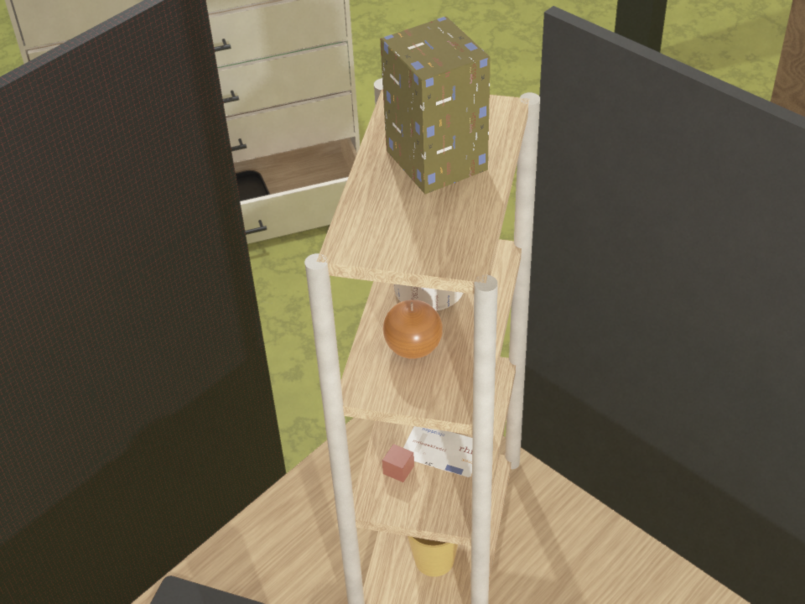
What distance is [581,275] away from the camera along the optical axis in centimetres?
186.0

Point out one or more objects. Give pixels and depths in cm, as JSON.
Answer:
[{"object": "card", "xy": [441, 450], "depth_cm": 141.5}]

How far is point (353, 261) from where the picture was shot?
3.522 ft

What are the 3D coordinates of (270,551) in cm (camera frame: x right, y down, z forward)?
(-16.9, 32.0, 157.6)

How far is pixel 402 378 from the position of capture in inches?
48.64

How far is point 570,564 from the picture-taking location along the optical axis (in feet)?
5.07

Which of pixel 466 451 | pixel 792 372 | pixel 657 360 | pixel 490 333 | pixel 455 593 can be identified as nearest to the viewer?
pixel 490 333

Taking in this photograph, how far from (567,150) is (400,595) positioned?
25.84 inches

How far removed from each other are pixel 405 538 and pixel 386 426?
19.8 centimetres

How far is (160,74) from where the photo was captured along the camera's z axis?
163.3 cm

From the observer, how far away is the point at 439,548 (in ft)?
4.79

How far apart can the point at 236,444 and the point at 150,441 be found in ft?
0.75

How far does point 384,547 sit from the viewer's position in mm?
1556

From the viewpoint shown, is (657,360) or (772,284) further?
(657,360)

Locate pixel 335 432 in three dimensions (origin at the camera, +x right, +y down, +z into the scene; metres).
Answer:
(-0.067, 0.131, 1.230)

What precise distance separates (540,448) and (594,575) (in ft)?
2.27

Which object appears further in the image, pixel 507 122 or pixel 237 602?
pixel 237 602

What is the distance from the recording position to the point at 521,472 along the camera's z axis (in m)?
1.65
